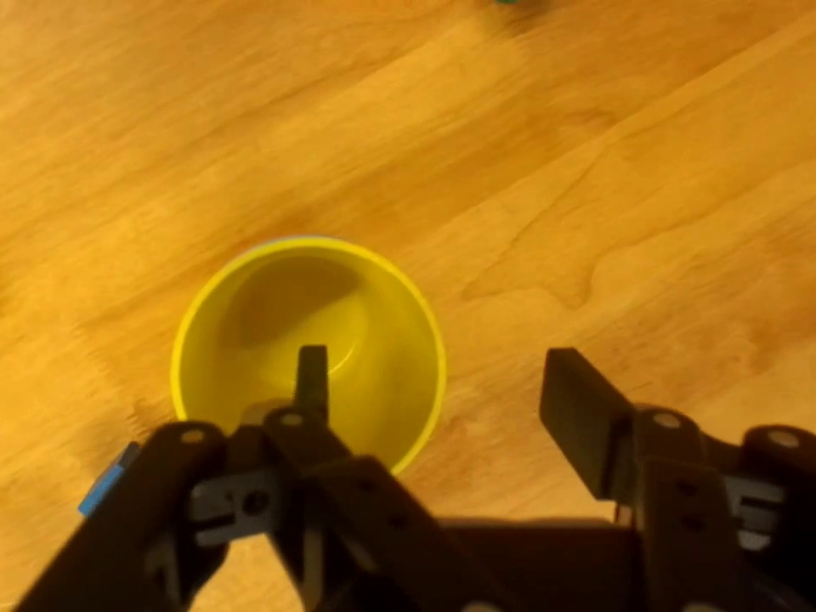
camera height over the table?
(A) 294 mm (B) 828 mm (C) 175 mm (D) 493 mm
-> (A)
